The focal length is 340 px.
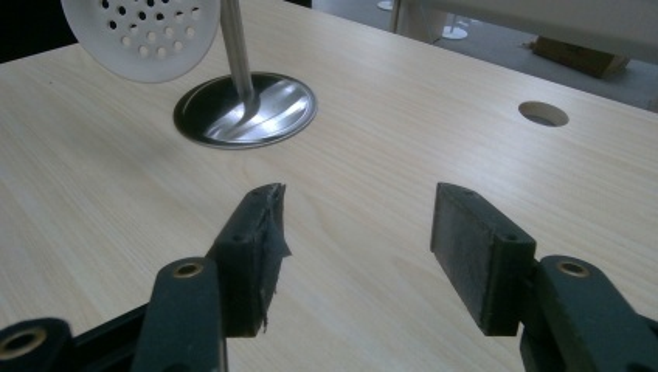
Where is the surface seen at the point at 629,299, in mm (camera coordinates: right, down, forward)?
(185, 70, 207)

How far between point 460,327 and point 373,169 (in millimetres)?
140

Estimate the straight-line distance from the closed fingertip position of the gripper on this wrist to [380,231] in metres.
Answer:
0.135

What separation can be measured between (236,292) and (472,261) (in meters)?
0.054

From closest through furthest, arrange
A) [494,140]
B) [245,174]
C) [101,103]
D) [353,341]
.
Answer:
[353,341]
[245,174]
[494,140]
[101,103]

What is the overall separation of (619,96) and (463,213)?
2.018 m

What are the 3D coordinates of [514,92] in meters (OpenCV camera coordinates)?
(0.214, -0.108, 0.385)

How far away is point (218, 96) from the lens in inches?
13.84

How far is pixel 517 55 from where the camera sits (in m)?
1.855

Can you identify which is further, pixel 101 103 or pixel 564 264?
pixel 101 103

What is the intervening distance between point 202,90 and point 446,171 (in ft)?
0.861

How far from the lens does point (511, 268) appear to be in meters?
0.069

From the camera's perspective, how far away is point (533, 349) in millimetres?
65

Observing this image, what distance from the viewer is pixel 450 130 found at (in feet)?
1.083

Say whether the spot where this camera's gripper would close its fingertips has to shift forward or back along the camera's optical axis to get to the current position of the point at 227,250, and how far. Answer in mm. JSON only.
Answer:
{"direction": "back", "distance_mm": 44}

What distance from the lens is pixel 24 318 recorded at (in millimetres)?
193

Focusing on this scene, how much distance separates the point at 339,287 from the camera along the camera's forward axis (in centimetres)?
21.0

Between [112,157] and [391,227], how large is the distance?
0.247 metres

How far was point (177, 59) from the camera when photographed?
9.13 inches

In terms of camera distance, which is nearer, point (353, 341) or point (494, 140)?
point (353, 341)

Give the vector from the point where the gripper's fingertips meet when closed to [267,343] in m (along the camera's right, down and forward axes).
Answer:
(-0.042, 0.081, 0.073)

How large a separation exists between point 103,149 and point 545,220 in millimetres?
373

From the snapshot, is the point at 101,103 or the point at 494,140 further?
the point at 101,103

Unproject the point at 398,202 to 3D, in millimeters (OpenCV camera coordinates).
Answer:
(54, 13, 262)

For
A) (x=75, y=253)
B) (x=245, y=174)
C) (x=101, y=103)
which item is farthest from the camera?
(x=101, y=103)

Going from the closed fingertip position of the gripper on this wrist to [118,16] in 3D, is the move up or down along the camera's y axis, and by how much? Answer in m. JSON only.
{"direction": "up", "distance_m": 0.113}

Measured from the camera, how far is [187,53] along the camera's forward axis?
23.2 cm
